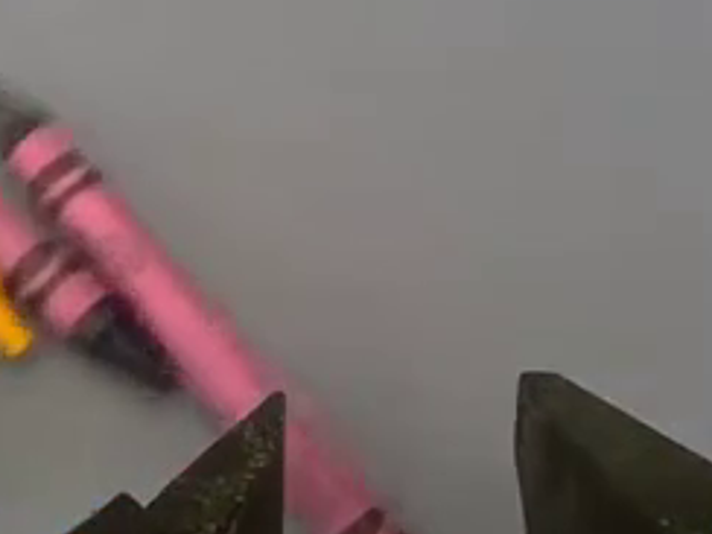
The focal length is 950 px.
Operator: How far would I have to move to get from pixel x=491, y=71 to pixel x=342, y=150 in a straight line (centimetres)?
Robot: about 3.0 centimetres
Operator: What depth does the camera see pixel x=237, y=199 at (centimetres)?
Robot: about 13.6 centimetres
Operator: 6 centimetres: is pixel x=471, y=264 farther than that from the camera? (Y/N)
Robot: Y
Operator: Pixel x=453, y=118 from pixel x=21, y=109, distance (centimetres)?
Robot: about 6.5 centimetres
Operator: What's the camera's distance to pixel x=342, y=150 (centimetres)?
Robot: about 14.2 centimetres
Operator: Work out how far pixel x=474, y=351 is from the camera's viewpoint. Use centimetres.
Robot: about 13.2 centimetres
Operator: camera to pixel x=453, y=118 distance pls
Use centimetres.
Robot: about 14.8 centimetres
